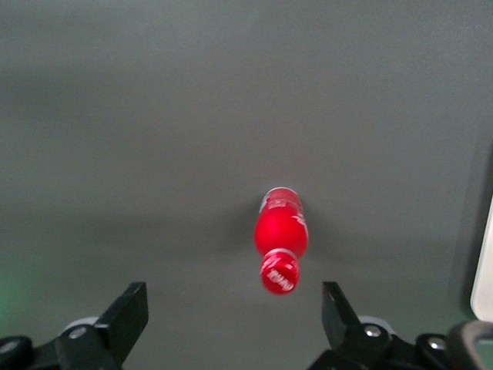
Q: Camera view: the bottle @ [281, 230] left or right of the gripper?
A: right
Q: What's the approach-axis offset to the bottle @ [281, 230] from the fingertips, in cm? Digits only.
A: 10.6
